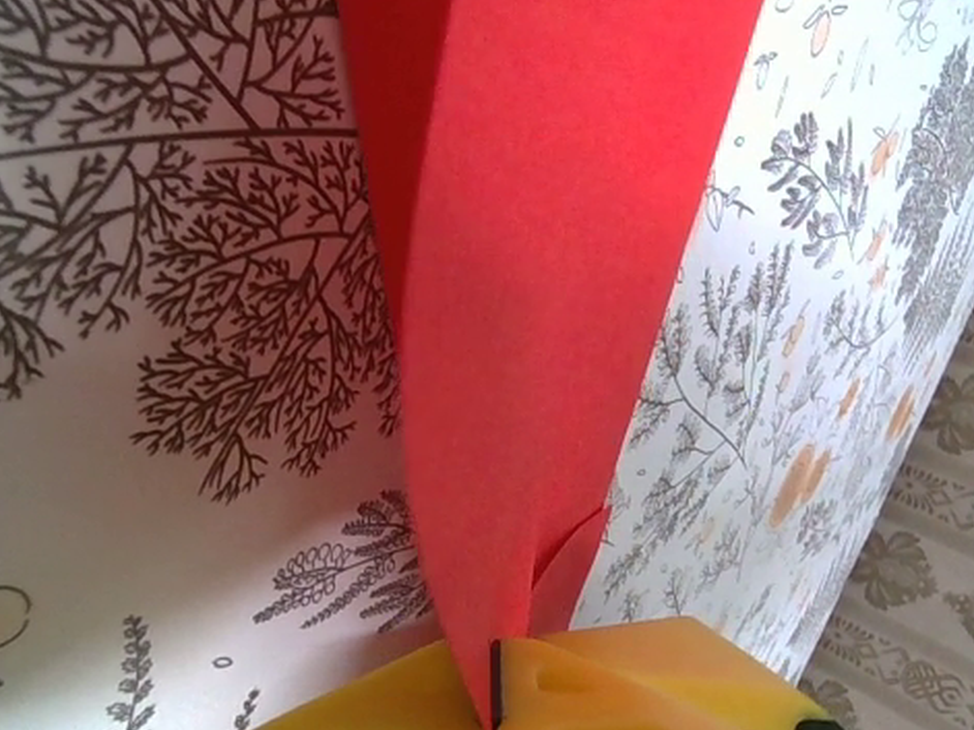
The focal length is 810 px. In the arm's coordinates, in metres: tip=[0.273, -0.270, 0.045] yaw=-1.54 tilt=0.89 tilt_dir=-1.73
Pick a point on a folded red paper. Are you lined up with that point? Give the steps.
Folded red paper: at (551, 259)
Where the gripper would land if it went straight down: (313, 558)
Error right in the image ~ 0.045 m
Error up in the image ~ 0.030 m
Image right, in the arm's axes = (cos(yaw), sin(yaw)) = (cos(-1.54), sin(-1.54)) = (0.031, -1.000)
Image up, in the arm's axes = (-sin(yaw), cos(yaw)) = (1.000, 0.031)
Move = error right * image right + error up * image up = 0.045 * (0.031, -1.000) + 0.030 * (1.000, 0.031) = (0.031, -0.044) m
Goal = tip + move = (0.273, -0.270) + (0.031, -0.044) = (0.304, -0.314) m
Distance to move = sqrt(0.031**2 + (-0.044)**2) = 0.054 m
Lined up (within 0.02 m)? 0.054 >= 0.02, so no
